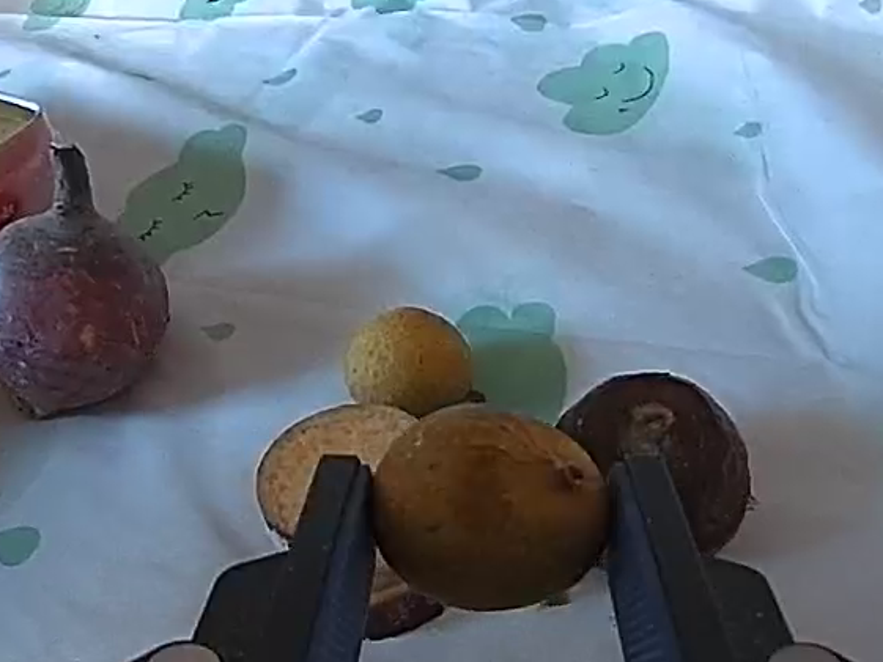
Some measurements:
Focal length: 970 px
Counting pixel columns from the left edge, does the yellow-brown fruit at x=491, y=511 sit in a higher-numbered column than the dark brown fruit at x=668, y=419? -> No
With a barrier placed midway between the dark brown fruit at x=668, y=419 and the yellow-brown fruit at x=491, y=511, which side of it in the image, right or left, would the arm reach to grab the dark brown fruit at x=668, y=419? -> Right
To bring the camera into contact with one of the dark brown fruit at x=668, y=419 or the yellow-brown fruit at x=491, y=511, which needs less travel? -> The yellow-brown fruit
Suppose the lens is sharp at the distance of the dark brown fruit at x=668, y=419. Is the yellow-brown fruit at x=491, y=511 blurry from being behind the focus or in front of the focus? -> In front of the focus
